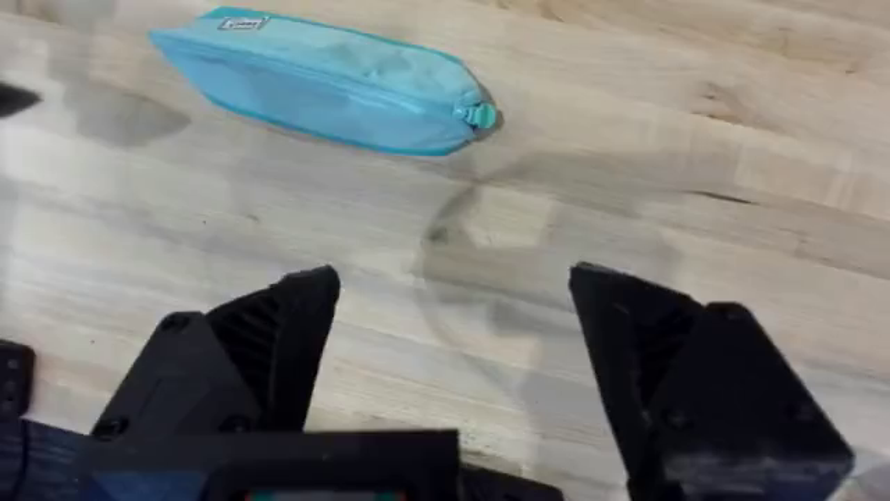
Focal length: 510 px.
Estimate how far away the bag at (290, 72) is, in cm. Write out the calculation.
Real span ≈ 24.6 cm
Opposite edges: (150, 40), (496, 121)
Span in the image = √((496 - 150)² + (121 - 40)²) = 355 px
Depth = focal length × real span / span in the image = 510 × 24.6 / 355 = 35.3 cm
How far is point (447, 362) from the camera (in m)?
0.441
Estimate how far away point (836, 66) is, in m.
0.388
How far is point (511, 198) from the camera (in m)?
0.419
